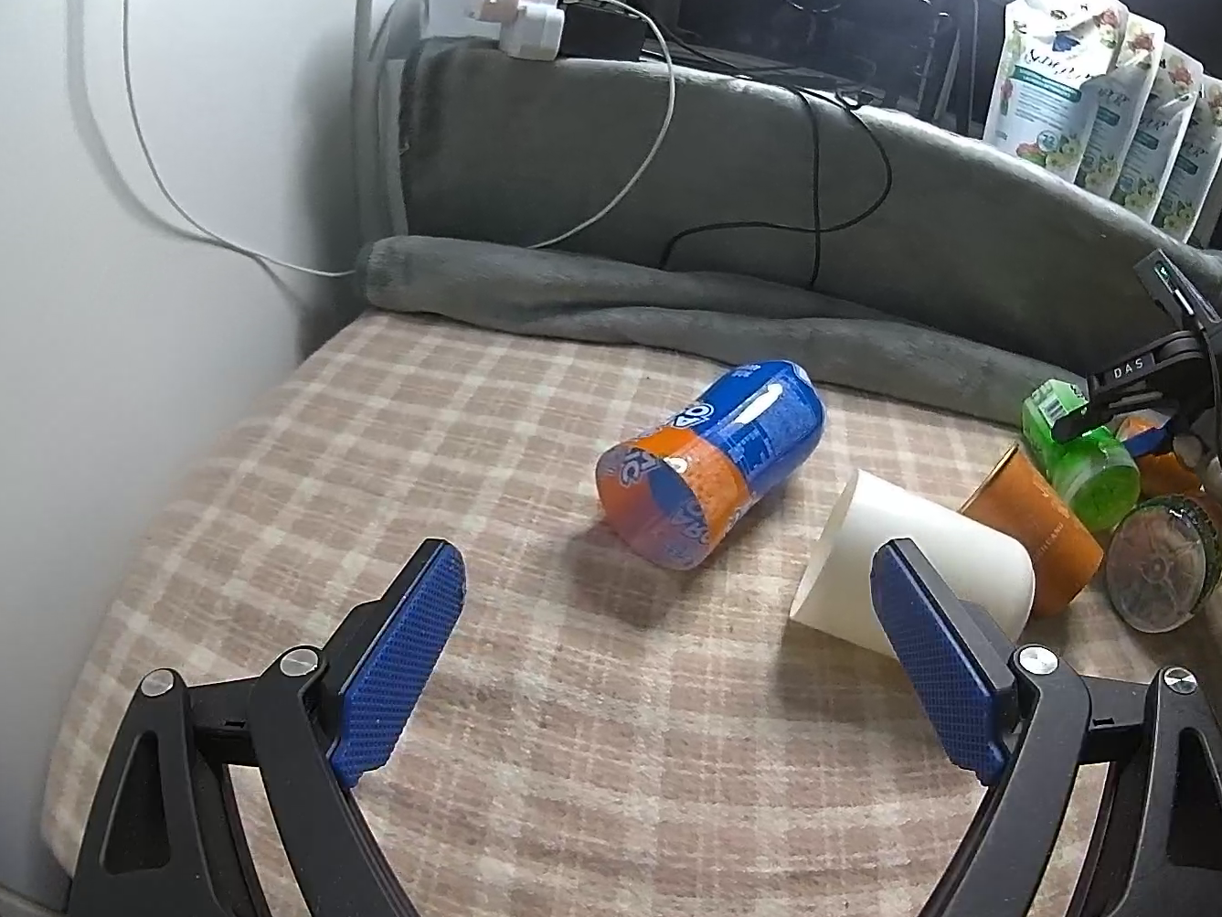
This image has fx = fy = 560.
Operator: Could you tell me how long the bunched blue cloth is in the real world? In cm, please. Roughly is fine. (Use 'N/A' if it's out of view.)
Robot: N/A
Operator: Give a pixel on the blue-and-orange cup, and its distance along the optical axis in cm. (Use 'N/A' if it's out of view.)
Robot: (712, 459), 24 cm
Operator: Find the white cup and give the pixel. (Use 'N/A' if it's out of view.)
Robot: (960, 555)
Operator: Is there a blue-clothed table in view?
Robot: no
